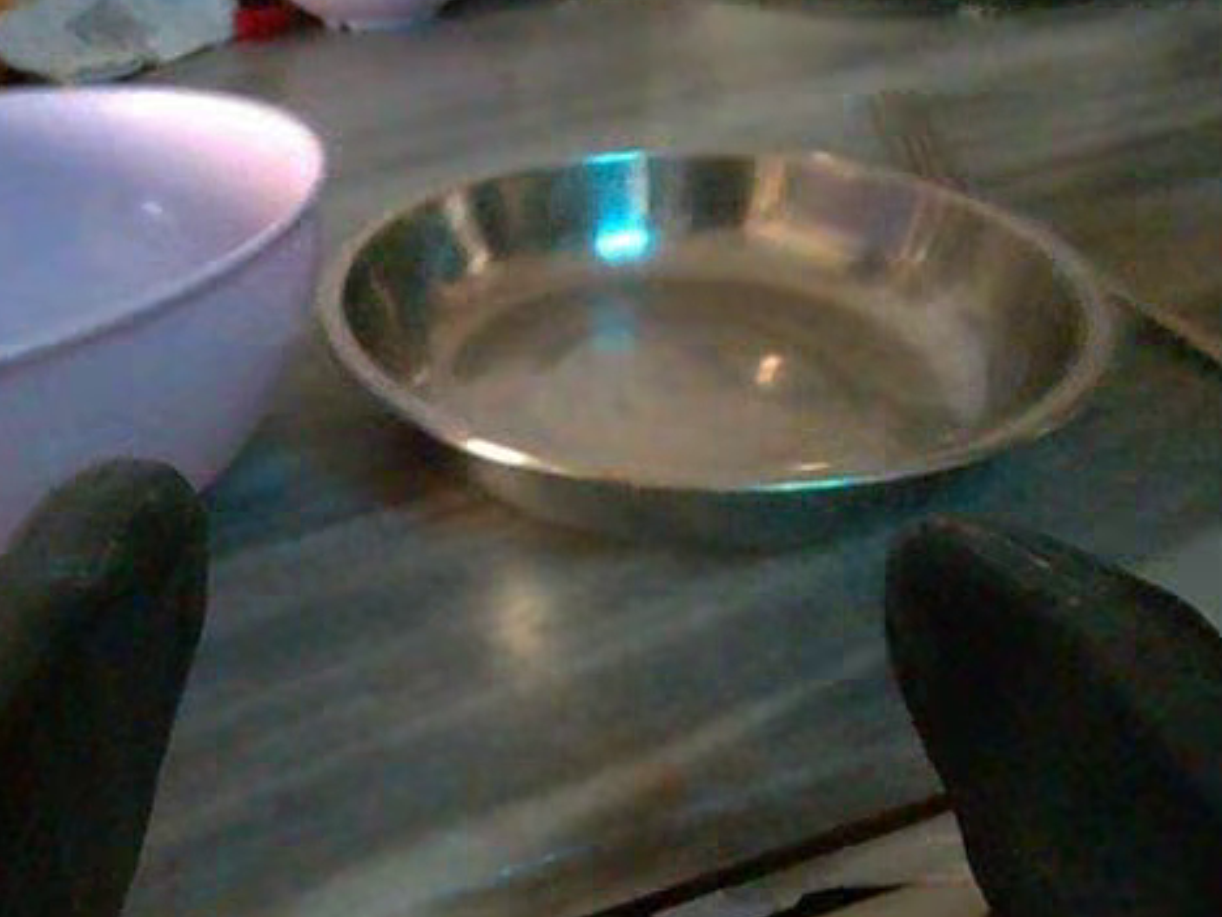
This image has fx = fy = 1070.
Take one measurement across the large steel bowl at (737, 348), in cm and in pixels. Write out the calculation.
Physical size: about 14.0 cm
Endpoints: (332, 343), (1107, 354)
Size in the image = sqrt((1107 - 332)^2 + (354 - 343)^2) = 775 px
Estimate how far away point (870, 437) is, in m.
0.21
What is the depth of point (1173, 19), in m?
0.45
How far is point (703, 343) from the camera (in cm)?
24.3
